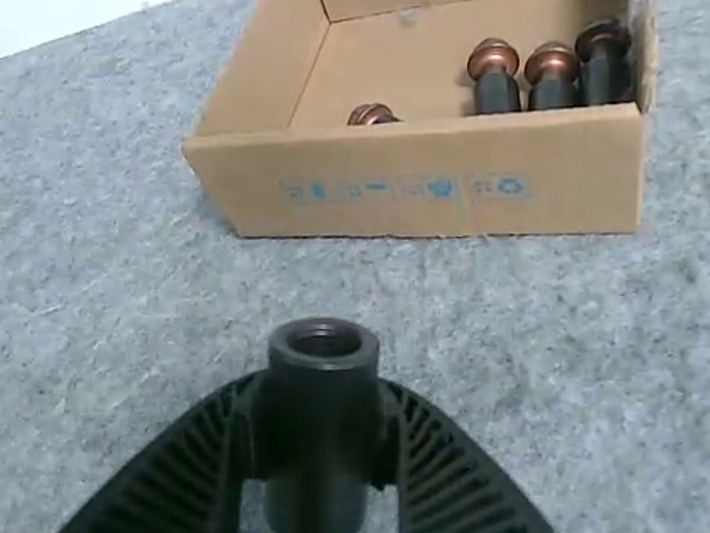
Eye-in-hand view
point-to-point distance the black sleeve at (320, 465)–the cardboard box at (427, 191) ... 130 mm
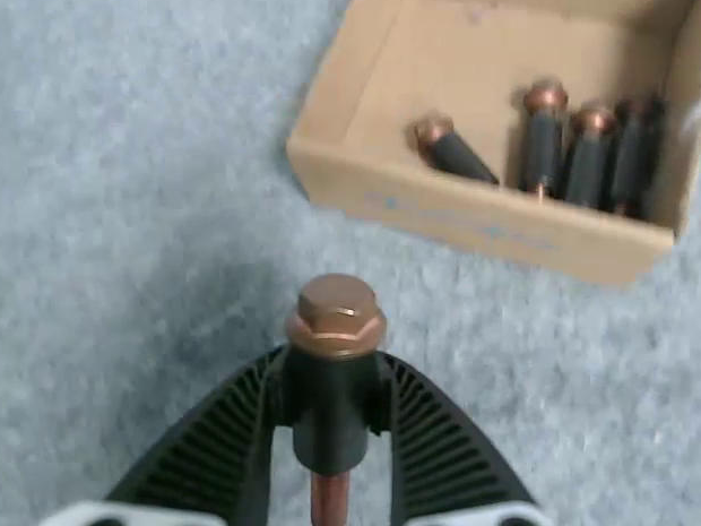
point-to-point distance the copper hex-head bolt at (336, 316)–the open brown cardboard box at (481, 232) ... 135 mm
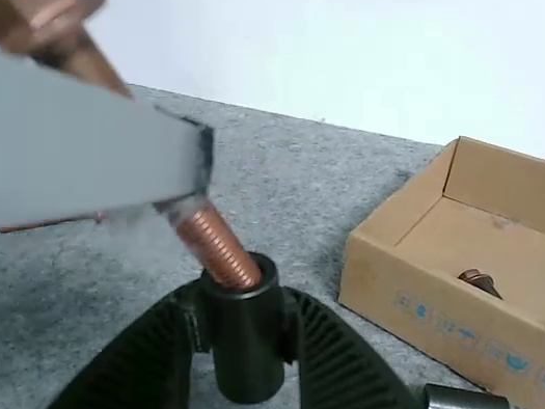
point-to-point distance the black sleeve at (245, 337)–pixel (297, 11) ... 386 mm
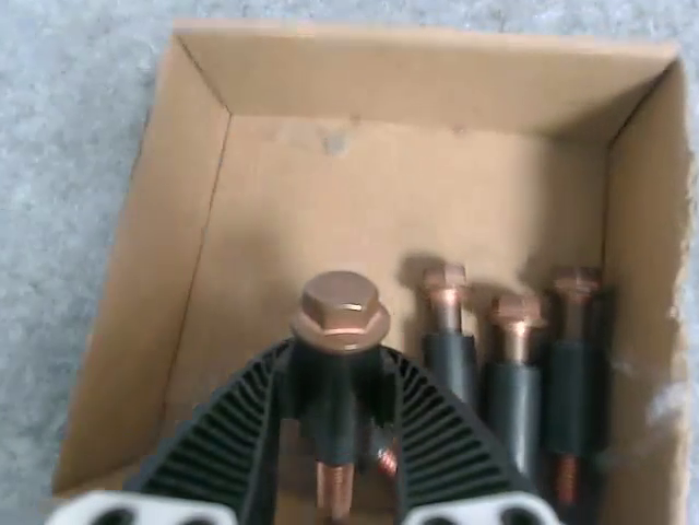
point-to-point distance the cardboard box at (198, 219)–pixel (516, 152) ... 128 mm
